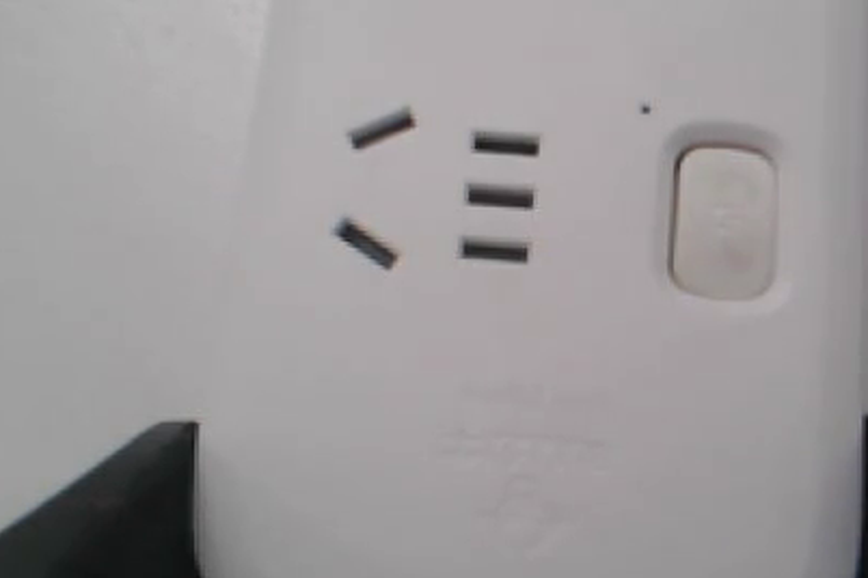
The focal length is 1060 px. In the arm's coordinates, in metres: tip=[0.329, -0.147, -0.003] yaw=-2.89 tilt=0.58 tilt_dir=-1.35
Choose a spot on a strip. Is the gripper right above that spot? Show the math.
Strip: pixel (545, 328)
Where the gripper would land: (533, 539)
Offset right in the image ≈ 0.002 m
Offset up in the image ≈ 0.022 m
Image right, in the arm's axes = (cos(yaw), sin(yaw)) = (cos(-2.89), sin(-2.89)) = (-0.969, -0.249)
Image up, in the arm's axes = (-sin(yaw), cos(yaw)) = (0.249, -0.969)
Move = offset right * image right + offset up * image up = 0.002 * (-0.969, -0.249) + 0.022 * (0.249, -0.969) = (0.004, -0.022) m
New position = tip + move = (0.329, -0.147) + (0.004, -0.022) = (0.333, -0.169) m
Distance to move = sqrt(0.004^2 + (-0.022)^2) = 0.022 m
Lined up (within 0.02 m)? 0.022 >= 0.02, so no
